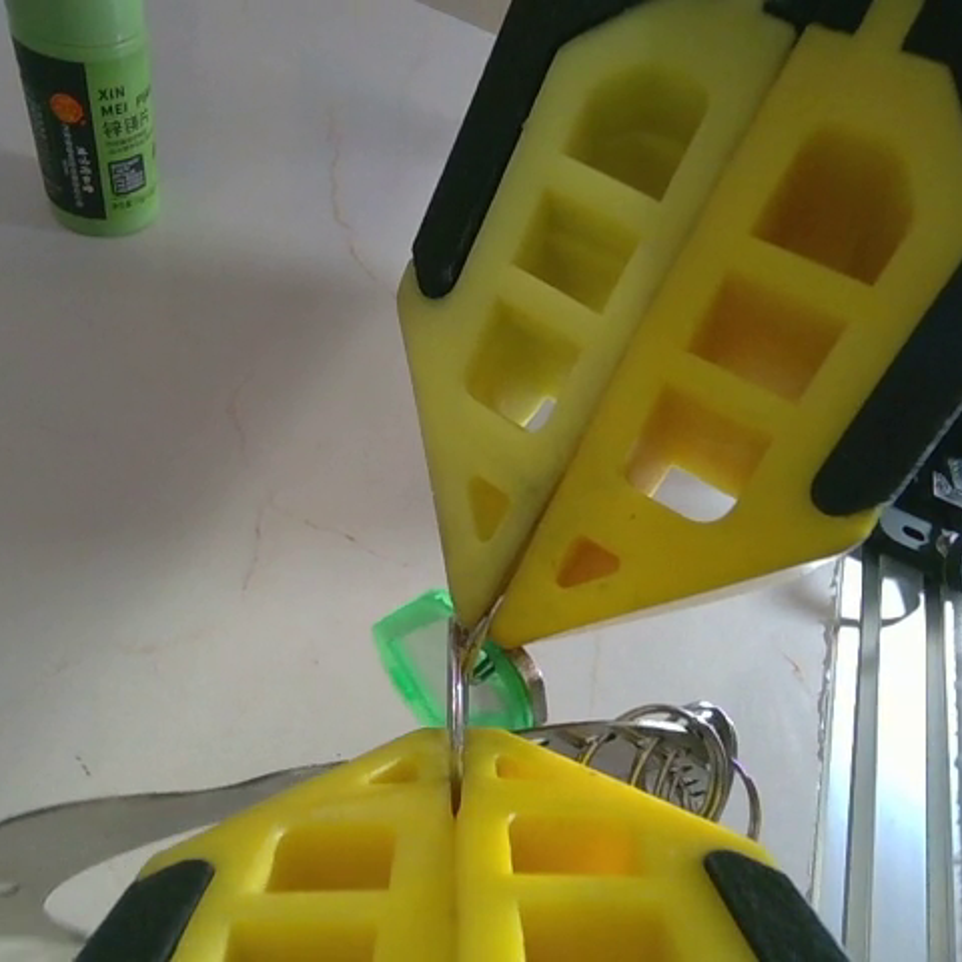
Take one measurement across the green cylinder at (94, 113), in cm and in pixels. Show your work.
Actual size ≈ 4.9 cm
Edge pixels: (31, 122), (152, 105)
Size in pixels = √((152 - 31)² + (122 - 105)²) = 122 px
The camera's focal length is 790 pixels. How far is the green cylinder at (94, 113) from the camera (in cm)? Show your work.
Distance from the camera = focal length · actual size / size in pixels = 790 · 4.9 / 122 = 31.7 cm
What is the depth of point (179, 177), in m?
0.401
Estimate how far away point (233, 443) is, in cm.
31.2
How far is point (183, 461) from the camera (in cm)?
30.2
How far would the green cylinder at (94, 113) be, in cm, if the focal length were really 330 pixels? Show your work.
Distance from the camera = focal length · actual size / size in pixels = 330 · 4.9 / 122 = 13.3 cm
